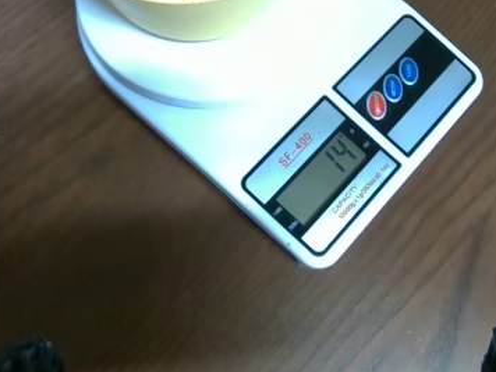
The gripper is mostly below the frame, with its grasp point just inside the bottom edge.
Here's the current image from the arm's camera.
1. Is the scale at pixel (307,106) to the gripper's left or to its right?
My answer: right.
2. Along the approach vector, what's the offset from the TCP to the bowl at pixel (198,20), in centimeters?
Something like 15.3 cm.
3. How far left or right of the fingertips is the bowl, in centimeters?
3.5 cm left, more or less.
4. how far till the fingertips are even with the scale
(in centimeters)
16.6 cm forward.
